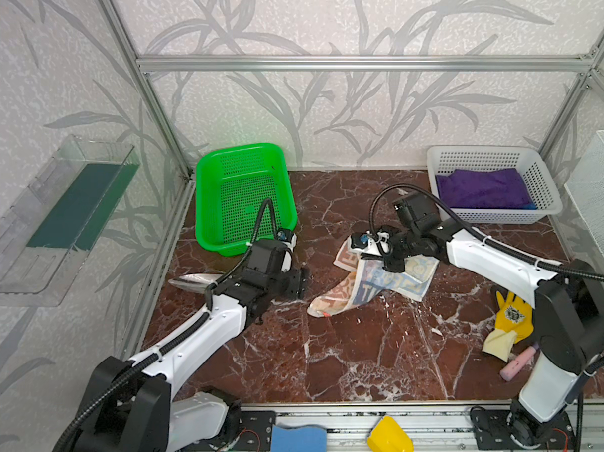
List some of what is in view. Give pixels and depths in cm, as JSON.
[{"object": "purple towel", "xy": [501, 187], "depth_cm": 115.2}, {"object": "pale yellow cloth piece", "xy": [499, 343], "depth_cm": 84.6}, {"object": "white plastic basket", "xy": [526, 159], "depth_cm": 117.1}, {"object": "blue sponge", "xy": [290, 442], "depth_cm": 71.3}, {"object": "yellow plastic shovel", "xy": [390, 442], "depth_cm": 72.9}]
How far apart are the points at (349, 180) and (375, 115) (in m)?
0.228
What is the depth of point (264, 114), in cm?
111.7
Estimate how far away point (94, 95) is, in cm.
84.2
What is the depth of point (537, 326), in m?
0.508
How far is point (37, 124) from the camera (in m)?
0.685
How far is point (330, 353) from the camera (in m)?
0.857
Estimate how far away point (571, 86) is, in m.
1.041
